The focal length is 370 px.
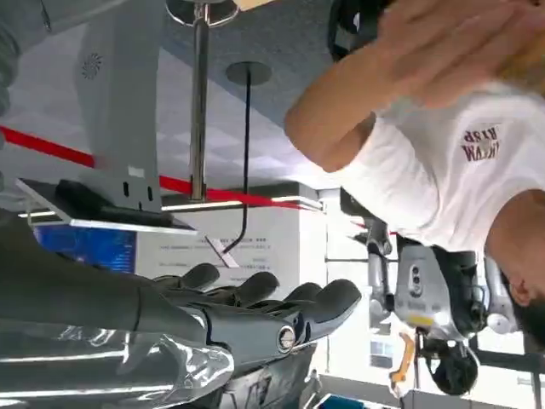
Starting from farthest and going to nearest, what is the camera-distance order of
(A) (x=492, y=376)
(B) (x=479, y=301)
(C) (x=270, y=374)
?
(A) (x=492, y=376) > (C) (x=270, y=374) > (B) (x=479, y=301)

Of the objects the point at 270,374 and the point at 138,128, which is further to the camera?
the point at 270,374

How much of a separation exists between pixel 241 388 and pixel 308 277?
3219 mm

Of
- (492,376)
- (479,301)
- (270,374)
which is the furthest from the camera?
(492,376)

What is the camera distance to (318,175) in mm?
5366

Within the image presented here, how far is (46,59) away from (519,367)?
575.1cm

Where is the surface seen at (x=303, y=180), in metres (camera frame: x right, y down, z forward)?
(0.451, -0.362, 5.576)

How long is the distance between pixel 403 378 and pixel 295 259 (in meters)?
3.85

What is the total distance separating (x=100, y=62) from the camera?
1163 millimetres

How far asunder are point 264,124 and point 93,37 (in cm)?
214.5

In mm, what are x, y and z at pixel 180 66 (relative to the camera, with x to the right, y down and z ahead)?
(-568, -853, 2239)

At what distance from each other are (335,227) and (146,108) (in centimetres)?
516.4

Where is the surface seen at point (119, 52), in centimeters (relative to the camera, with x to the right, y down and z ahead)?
(-49.8, -49.5, 116.5)

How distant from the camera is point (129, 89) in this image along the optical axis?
1188 mm

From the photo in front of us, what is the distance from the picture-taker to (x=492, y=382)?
15.425 feet

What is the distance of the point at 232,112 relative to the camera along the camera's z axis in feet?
9.80

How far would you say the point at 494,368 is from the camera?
4.72 metres

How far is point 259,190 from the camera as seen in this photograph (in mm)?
5722

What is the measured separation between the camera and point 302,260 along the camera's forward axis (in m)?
5.45

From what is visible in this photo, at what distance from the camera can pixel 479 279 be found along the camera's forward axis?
1.54 metres

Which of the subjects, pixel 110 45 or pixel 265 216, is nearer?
pixel 110 45

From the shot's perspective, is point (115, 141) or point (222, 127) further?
point (222, 127)

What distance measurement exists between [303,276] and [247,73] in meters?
3.67
